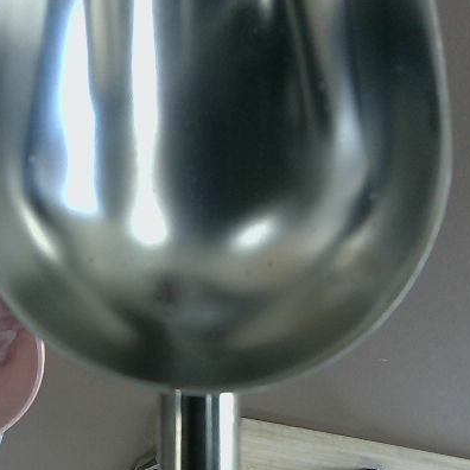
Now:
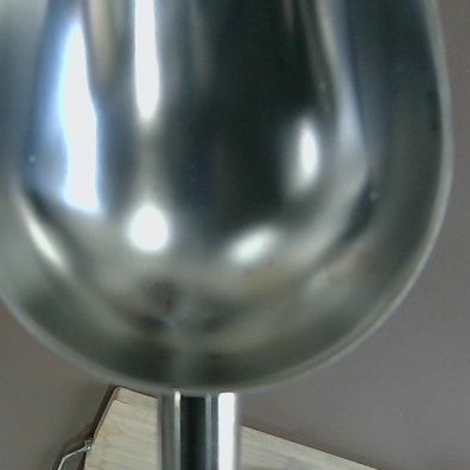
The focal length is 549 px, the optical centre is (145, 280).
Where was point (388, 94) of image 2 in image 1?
moved
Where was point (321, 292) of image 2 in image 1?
moved
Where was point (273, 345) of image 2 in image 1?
moved
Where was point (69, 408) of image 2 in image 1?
[137, 430]
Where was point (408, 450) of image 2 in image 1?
out of view
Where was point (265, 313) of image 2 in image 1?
moved
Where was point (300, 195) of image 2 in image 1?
moved
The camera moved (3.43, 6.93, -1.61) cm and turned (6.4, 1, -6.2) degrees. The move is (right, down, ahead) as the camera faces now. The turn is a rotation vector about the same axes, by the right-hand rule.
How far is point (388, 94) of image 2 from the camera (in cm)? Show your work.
Match in image 1: it moved, so can't triangulate
Depth by eye ~ 12.3 cm
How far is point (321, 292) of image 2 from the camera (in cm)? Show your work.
Match in image 1: it moved, so can't triangulate
Depth by eye ~ 11.6 cm
